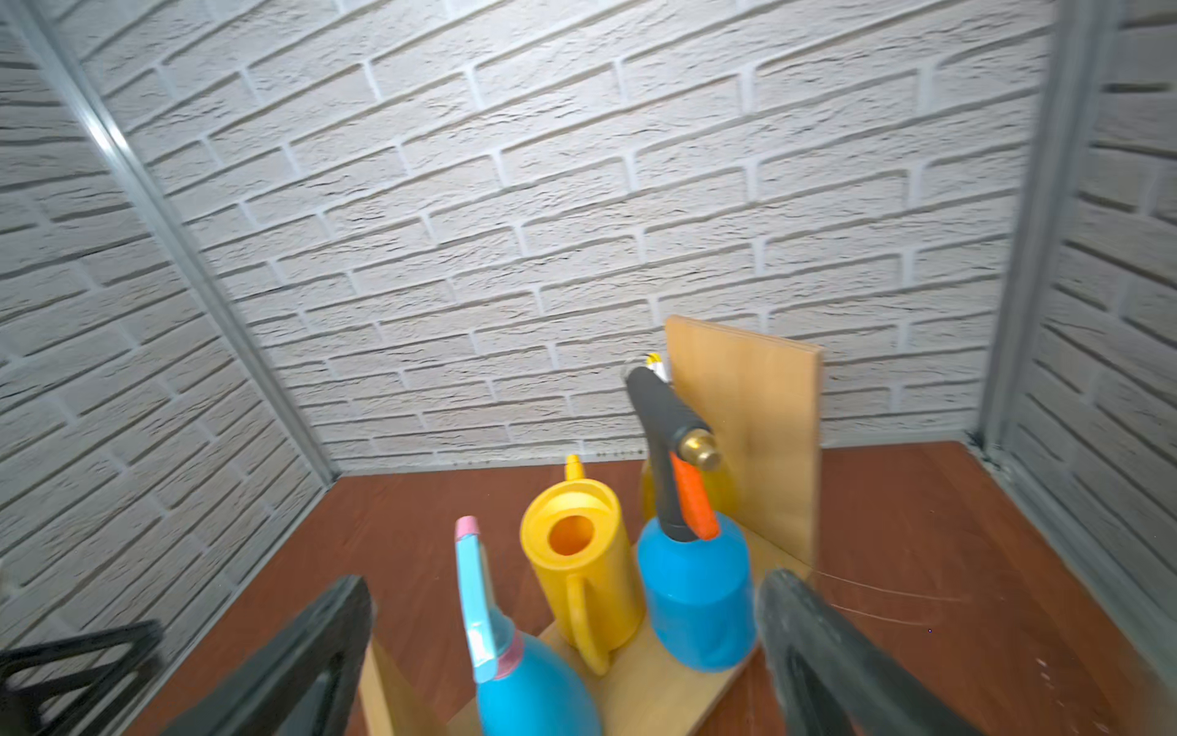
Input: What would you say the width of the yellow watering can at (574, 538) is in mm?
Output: 85
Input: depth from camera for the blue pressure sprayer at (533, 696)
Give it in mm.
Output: 270
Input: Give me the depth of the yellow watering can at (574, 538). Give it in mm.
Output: 390
